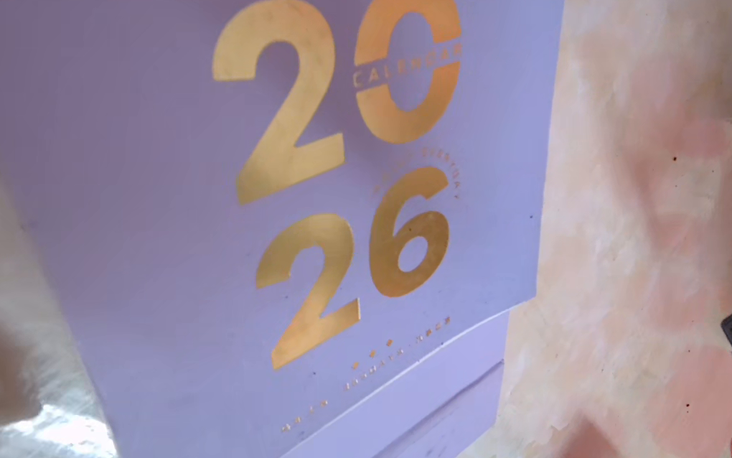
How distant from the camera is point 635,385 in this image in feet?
1.226

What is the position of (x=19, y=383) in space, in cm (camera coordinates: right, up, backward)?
(-7.2, -3.0, -9.1)

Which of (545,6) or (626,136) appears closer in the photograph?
(545,6)

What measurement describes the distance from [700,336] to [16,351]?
0.503 m

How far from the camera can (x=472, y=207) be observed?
158 mm

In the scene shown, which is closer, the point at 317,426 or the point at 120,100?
the point at 120,100

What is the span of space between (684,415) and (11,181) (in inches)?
23.46

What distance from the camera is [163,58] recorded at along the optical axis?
0.082 metres

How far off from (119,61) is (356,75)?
52 millimetres

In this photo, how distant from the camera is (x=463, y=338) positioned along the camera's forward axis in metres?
0.188

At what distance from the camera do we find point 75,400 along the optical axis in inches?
3.96

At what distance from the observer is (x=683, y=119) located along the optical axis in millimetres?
271

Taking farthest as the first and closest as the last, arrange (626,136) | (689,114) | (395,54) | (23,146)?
1. (689,114)
2. (626,136)
3. (395,54)
4. (23,146)

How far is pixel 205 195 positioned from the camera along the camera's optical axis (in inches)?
3.79

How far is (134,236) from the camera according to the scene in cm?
8.9

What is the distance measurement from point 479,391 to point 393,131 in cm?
13.7

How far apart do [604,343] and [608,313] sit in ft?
0.075

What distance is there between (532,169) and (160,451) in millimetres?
143

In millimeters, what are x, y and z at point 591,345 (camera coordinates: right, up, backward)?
(127, -63, -295)

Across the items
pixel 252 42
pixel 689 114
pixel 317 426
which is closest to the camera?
pixel 252 42

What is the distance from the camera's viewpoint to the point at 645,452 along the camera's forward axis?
18.22 inches

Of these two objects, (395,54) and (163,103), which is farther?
(395,54)

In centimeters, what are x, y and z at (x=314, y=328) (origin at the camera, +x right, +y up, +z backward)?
(-1.5, -2.5, -13.0)
